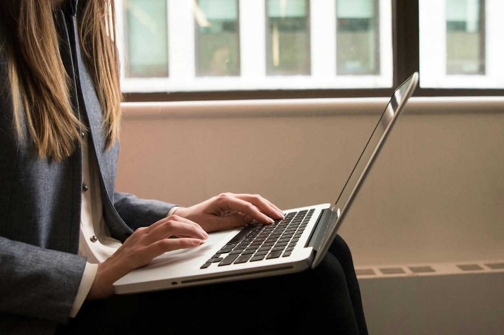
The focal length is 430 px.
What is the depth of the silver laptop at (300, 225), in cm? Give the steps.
Opposite edges: (115, 292), (417, 79)
Physical size ~ 45.3 cm
Size in pixels = sqrt((417 - 115)**2 + (292 - 79)**2) = 370 px
Depth = focal length * physical size / size in pixels = 430 * 45.3 / 370 = 52.6 cm
